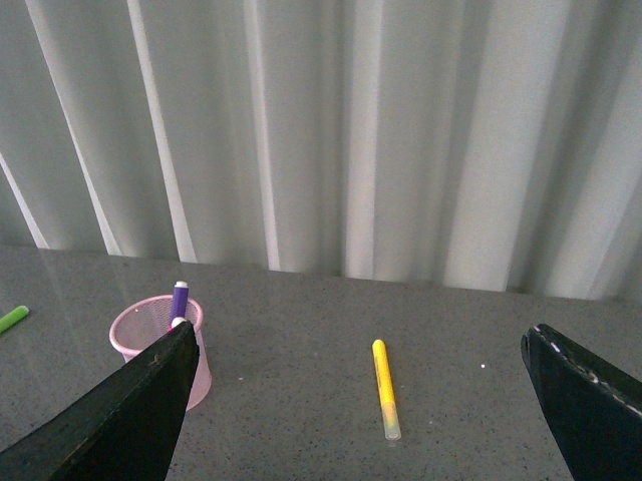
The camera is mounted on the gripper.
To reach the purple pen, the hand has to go left.
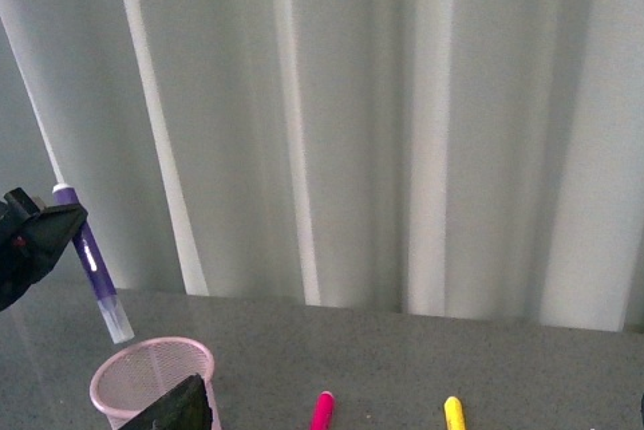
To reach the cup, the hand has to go left.
